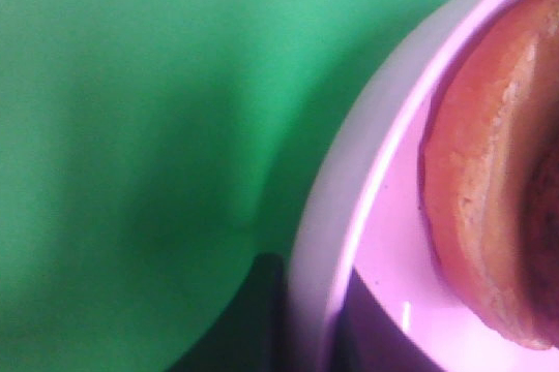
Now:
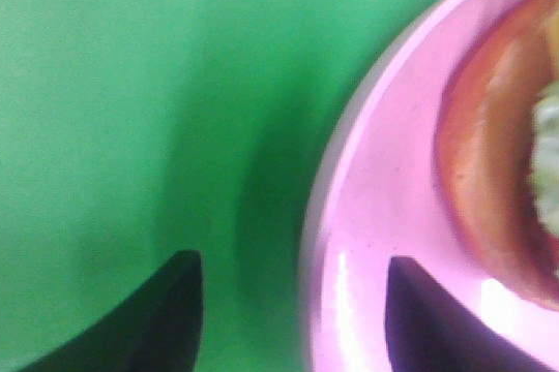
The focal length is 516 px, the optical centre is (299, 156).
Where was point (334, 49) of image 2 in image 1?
[320, 39]
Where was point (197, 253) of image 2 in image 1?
on the gripper
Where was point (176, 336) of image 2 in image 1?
on the gripper
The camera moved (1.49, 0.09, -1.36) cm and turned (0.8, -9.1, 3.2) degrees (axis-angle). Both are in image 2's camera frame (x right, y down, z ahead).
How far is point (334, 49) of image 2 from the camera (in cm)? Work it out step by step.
In image 1: (320, 39)
Lens distortion: small
With the camera's turn undone = (320, 39) rotated by (-0.8, 9.1, -3.2) degrees = (397, 41)
Parallax in x = 397 - 334 = 63 px
Pixels from centre = 397 - 299 = 98 px
Depth = (focal length * move right - pixels from centre * move ahead) / parallax = (516 * 1.49 - 98 * (-1.36)) / 63 = (768.84 - (-133.28)) / 63 = 902.12 / 63 = 14.3 cm
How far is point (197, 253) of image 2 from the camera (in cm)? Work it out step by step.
In image 1: it moves with the camera, so can't triangulate
Depth by eye ≈ 11.3 cm
